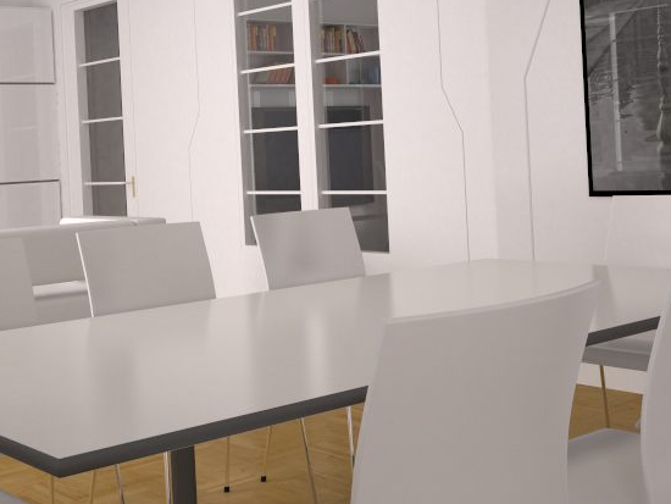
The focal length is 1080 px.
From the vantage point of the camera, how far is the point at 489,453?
1.63 m

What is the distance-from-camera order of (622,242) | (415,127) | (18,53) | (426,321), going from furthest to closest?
(18,53) > (415,127) > (622,242) > (426,321)

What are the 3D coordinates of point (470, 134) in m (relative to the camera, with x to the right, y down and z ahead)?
(0.71, -0.62, 5.77)

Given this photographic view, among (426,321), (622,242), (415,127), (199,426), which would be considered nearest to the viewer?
(426,321)

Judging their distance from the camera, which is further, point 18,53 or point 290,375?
point 18,53

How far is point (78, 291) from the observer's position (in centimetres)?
523

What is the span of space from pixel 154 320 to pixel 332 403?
1046mm

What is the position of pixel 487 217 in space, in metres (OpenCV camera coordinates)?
(0.79, -0.18, 5.74)

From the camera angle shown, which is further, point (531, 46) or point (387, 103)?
point (387, 103)

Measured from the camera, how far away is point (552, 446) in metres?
1.77

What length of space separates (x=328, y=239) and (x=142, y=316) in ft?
4.16

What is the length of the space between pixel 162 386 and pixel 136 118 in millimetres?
6373

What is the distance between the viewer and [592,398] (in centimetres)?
494

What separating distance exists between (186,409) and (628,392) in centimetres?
356

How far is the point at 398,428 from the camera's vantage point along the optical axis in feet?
4.92

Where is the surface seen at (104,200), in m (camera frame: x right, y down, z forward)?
(-2.00, -0.44, 9.26)

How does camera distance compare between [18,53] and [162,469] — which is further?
[18,53]

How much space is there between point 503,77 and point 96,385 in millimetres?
3701

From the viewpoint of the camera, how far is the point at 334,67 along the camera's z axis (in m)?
6.55

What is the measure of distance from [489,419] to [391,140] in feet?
15.3

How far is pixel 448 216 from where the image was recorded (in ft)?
19.5

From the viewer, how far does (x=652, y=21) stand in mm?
4721

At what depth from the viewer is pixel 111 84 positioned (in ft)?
30.4
